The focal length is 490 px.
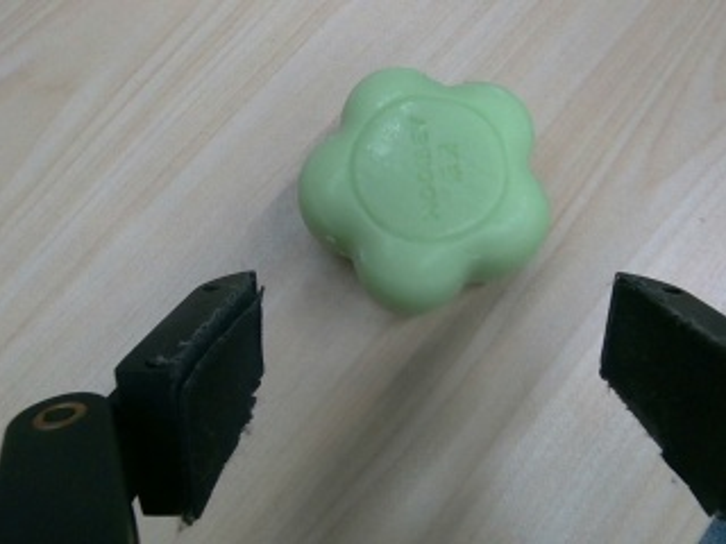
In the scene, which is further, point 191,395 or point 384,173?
point 384,173

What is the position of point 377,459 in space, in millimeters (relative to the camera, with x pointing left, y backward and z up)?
(-4, -142, -54)

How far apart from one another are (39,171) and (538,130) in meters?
0.163

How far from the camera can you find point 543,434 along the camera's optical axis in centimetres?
14.1

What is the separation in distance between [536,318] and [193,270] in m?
0.106

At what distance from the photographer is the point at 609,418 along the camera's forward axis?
0.460 feet

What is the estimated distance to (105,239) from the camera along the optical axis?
0.522 feet

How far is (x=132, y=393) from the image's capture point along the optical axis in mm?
67

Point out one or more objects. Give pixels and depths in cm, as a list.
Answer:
- green flower-shaped soap (425, 189): 11.8 cm

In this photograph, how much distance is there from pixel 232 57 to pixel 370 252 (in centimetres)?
9.6

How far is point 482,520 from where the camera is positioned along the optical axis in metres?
0.138

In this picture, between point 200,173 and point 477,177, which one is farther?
point 200,173

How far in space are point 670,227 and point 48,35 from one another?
21.7 cm

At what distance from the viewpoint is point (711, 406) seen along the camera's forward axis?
6.8 cm

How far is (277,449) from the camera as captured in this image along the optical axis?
144mm

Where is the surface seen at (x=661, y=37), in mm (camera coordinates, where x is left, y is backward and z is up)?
(-102, -162, 81)

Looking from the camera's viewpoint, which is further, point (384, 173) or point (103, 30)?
point (103, 30)

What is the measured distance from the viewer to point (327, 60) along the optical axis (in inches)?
6.56
